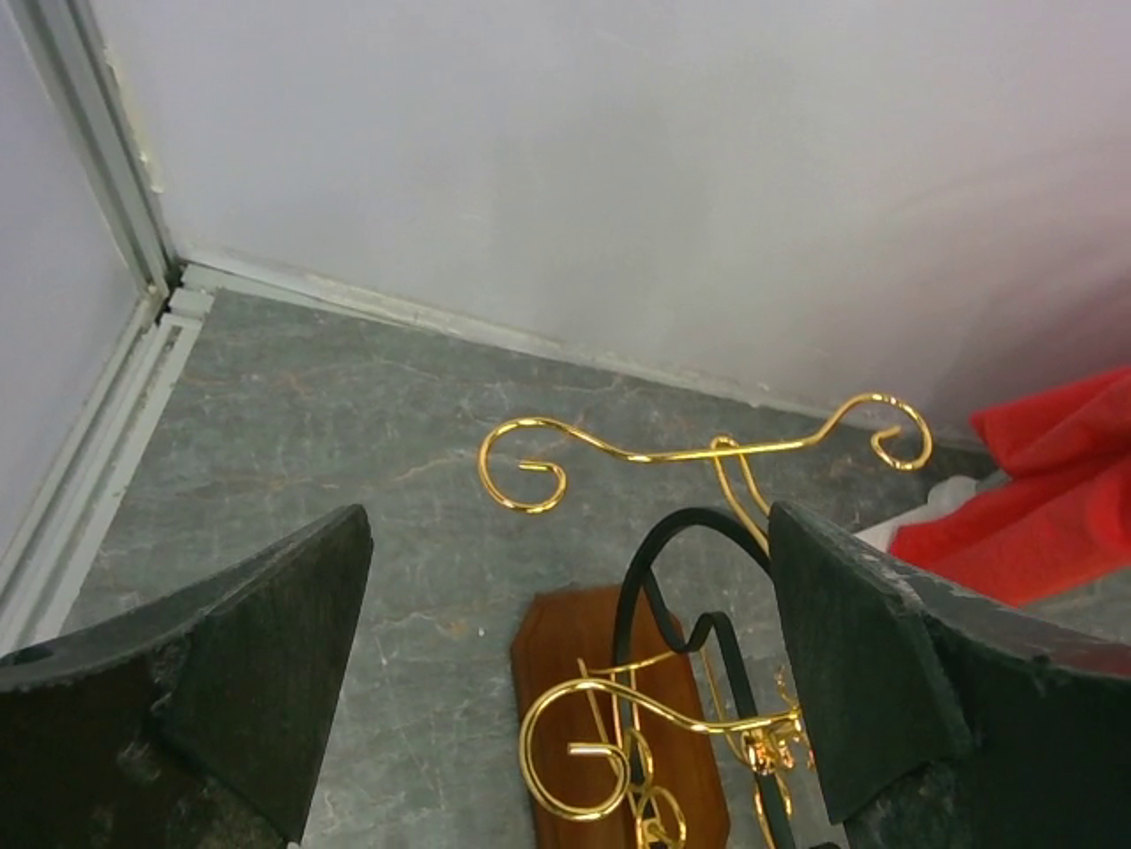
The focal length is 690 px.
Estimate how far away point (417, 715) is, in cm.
48.4
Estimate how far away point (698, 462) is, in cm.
64.5
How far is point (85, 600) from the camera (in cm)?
46.9
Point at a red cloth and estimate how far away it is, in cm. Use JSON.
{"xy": [1043, 535], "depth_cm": 45.8}
